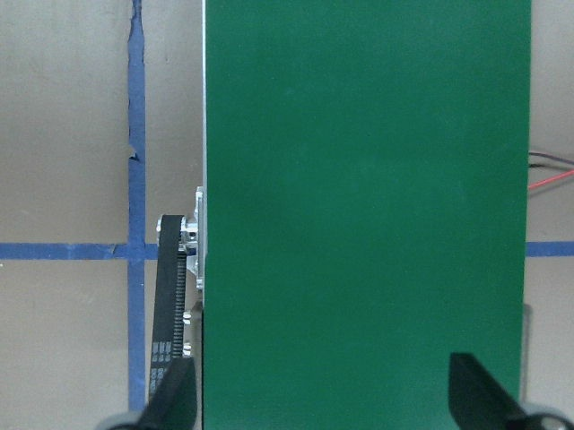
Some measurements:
In the depth comparison of the point at x=404, y=168 and the point at x=147, y=326, the closer one is the point at x=404, y=168.
Going straight from the point at x=219, y=254 to the point at x=147, y=326 covers 10.6 centimetres.
Depth-wise, of the point at x=504, y=290 and the point at x=2, y=309, the nearer is the point at x=504, y=290.
The distance between the camera and the point at x=16, y=310 comes out to 24.9 centimetres.
